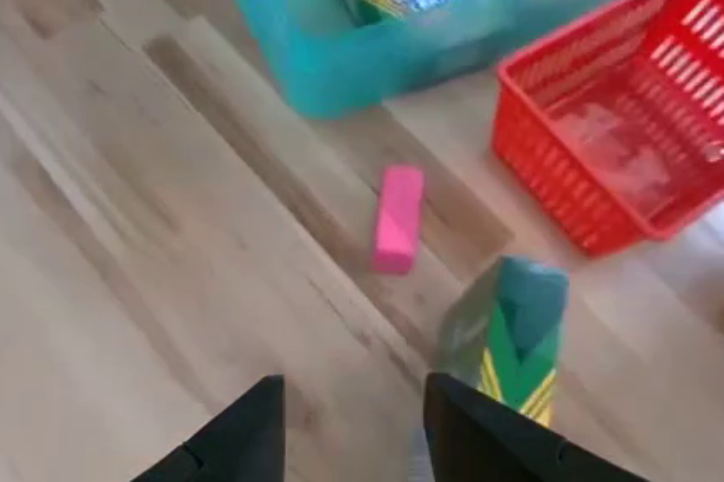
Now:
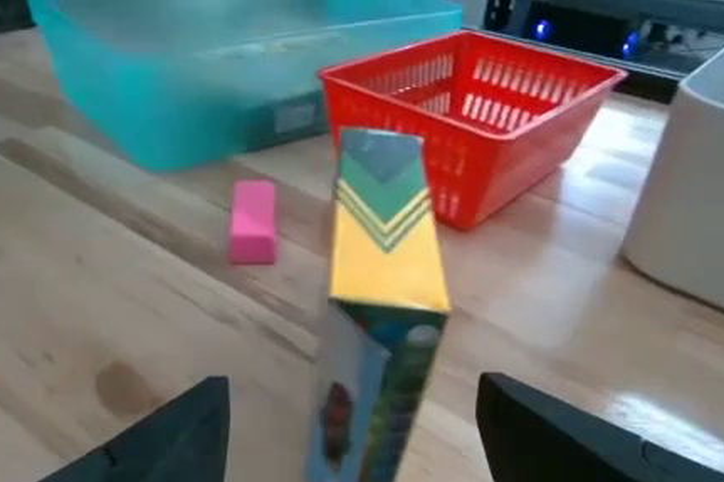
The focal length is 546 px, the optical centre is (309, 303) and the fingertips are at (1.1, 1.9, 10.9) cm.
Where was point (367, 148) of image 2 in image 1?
[520, 299]
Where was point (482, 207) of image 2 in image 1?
[615, 252]
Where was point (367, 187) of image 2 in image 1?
[505, 366]
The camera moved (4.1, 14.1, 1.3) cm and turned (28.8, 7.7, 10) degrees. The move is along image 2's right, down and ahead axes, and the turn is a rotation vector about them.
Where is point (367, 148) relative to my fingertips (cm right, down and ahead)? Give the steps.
In image 1: (520, 299)
Lens distortion: small
Without the rotation = (520, 299) rotated by (-28.8, -7.7, -10) degrees = (478, 554)
Disparity in y = 554 - 148 = 406 px
Pixels from centre = 554 - 303 = 251 px
Depth = (focal length * move down - pixels from centre * move ahead) / disparity = (546 * 14.1 - 251 * 1.3) / 406 = (7698.6 - 326.3) / 406 = 7372.3 / 406 = 18.2 cm
Right of the camera = (x - centre x) * depth / focal length = (367 - 309) * 18.2 / 546 = 1.9 cm
Down from the camera = (y - centre y) * depth / focal length = (148 - 303) * 18.2 / 546 = -5.2 cm
Offset = (right, down, depth) - fingertips = (1.9, -5.2, 18.2) - (1.1, 1.9, 10.9) = (0.8, -7.1, 7.3) cm
Would the fingertips close on that exact spot? no
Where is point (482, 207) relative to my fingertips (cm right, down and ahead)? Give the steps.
In image 1: (615, 252)
Lens distortion: small
Without the rotation = (615, 252) rotated by (-28.8, -7.7, -10) degrees = (550, 484)
Disparity in y = 484 - 207 = 277 px
Pixels from centre = 484 - 303 = 181 px
Depth = (focal length * move down - pixels from centre * move ahead) / disparity = (546 * 14.1 - 181 * 1.3) / 277 = (7698.6 - 235.3) / 277 = 7463.3 / 277 = 26.9 cm
Right of the camera = (x - centre x) * depth / focal length = (482 - 309) * 26.9 / 546 = 8.5 cm
Down from the camera = (y - centre y) * depth / focal length = (207 - 303) * 26.9 / 546 = -4.7 cm
Offset = (right, down, depth) - fingertips = (8.5, -4.7, 26.9) - (1.1, 1.9, 10.9) = (7.4, -6.6, 16.0) cm
Would the fingertips close on that exact spot? no
